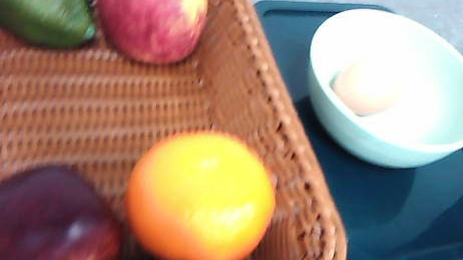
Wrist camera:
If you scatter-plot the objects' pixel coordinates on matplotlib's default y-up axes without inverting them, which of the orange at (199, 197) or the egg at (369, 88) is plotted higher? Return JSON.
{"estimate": "the orange"}
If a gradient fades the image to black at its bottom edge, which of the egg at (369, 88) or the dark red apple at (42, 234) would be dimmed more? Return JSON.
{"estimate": "the dark red apple"}
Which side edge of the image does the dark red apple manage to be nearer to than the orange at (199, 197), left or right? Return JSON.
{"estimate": "left"}
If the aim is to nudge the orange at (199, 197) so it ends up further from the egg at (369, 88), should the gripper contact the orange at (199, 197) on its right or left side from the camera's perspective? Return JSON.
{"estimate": "right"}
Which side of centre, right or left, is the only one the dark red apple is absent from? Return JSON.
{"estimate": "right"}
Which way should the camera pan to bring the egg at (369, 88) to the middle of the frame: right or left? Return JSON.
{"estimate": "right"}
